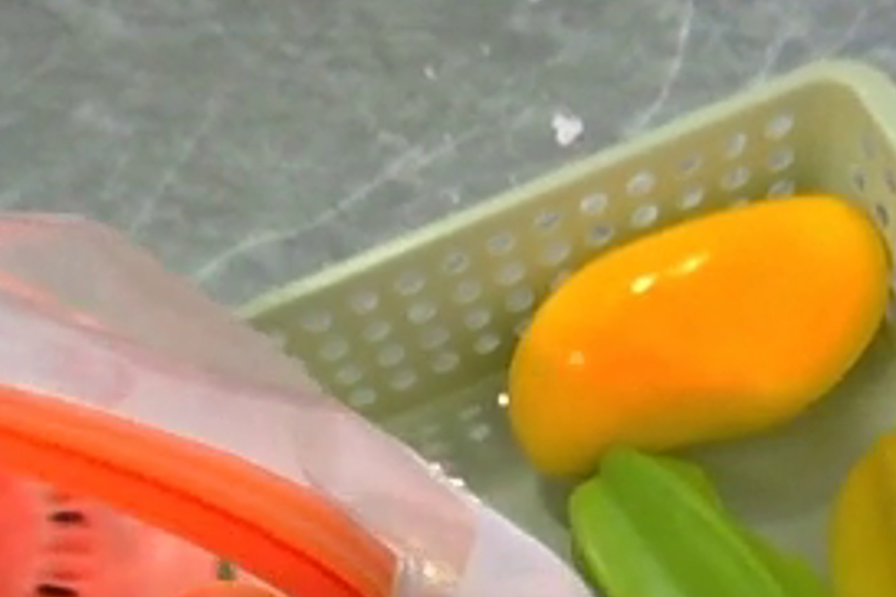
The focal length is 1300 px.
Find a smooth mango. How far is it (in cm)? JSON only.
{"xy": [713, 326], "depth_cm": 37.6}
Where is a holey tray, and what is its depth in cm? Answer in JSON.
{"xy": [408, 332], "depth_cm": 40.3}
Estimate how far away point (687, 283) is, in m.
0.378
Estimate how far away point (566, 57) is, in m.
0.491
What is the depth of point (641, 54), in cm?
48.3
